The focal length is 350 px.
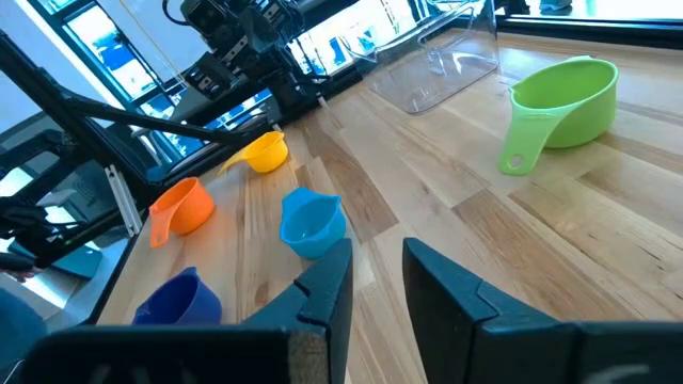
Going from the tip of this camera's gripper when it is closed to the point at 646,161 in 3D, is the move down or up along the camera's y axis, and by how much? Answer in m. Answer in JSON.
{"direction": "up", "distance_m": 0.042}

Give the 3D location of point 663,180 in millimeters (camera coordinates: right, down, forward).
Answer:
(219, -9, 238)

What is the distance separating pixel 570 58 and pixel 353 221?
1.084 feet

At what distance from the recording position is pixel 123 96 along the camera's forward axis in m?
2.847

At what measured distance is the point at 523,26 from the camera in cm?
53.0

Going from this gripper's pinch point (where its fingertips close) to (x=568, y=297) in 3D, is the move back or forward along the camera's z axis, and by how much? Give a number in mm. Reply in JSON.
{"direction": "forward", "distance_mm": 99}

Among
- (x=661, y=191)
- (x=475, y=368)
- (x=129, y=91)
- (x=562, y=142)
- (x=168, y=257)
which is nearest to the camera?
(x=475, y=368)

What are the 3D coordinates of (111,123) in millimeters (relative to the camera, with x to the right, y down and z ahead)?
(-482, -142, 694)

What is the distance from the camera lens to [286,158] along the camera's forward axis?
0.580 meters

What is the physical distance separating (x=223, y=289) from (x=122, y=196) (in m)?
0.425

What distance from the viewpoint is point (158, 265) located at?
49.5 cm

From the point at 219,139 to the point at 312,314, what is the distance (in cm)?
69.9

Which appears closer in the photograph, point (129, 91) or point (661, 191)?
point (661, 191)

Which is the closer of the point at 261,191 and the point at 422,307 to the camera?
the point at 422,307

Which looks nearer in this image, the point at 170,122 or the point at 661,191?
the point at 661,191

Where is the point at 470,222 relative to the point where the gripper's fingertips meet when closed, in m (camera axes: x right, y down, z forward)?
(0.091, 0.006, 0.181)

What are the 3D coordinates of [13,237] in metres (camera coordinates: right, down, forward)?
(-0.688, 0.090, 0.701)

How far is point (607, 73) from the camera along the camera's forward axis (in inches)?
11.10

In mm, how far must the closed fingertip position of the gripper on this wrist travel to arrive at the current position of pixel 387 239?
214

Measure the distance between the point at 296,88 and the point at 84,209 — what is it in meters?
0.554

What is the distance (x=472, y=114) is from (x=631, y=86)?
0.496 feet

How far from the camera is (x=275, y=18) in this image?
494 mm

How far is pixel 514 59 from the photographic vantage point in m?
0.476

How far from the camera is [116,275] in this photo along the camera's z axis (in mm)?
535

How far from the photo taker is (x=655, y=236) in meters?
0.212

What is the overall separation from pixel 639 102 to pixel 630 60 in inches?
3.38

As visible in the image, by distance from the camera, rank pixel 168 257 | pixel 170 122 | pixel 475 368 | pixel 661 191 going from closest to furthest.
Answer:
pixel 475 368
pixel 661 191
pixel 168 257
pixel 170 122
